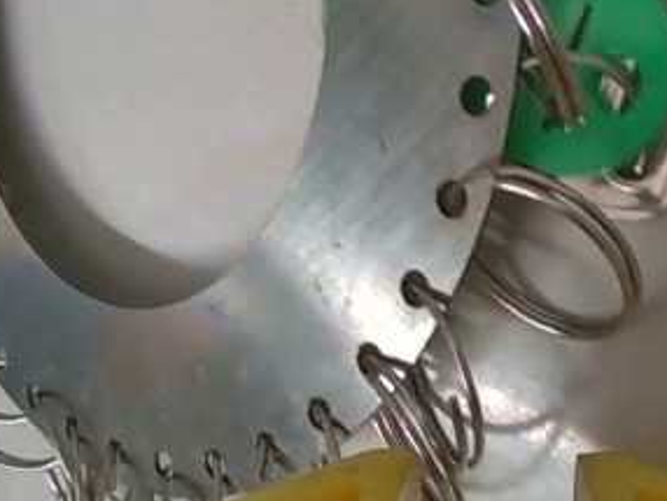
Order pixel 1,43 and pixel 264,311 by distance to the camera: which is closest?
pixel 264,311

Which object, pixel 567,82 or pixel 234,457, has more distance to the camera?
pixel 234,457

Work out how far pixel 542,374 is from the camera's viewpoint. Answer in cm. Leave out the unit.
10.6

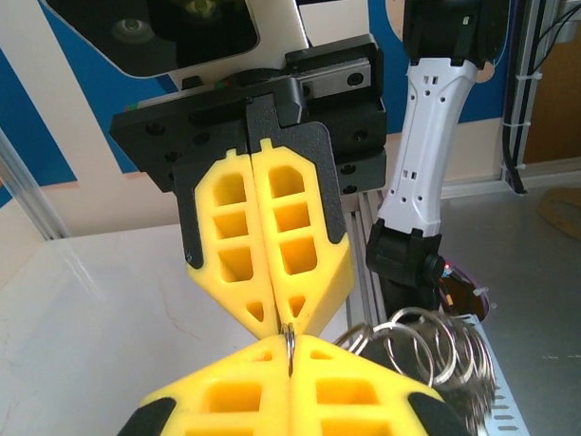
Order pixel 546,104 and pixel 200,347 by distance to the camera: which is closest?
pixel 200,347

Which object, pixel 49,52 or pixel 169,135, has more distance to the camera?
pixel 49,52

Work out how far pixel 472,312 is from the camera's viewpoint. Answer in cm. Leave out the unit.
51.0

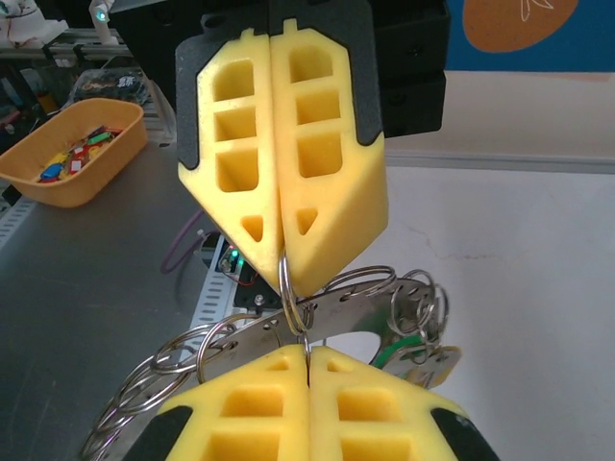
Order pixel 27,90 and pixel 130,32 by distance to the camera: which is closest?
pixel 130,32

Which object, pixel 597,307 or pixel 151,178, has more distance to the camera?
pixel 151,178

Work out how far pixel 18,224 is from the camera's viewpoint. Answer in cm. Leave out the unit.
60.9

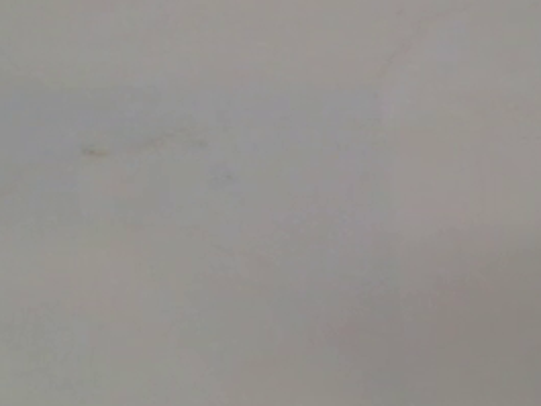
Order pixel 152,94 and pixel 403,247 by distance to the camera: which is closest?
pixel 403,247

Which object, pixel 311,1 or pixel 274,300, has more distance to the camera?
pixel 311,1

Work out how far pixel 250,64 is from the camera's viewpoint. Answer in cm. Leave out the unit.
33.3

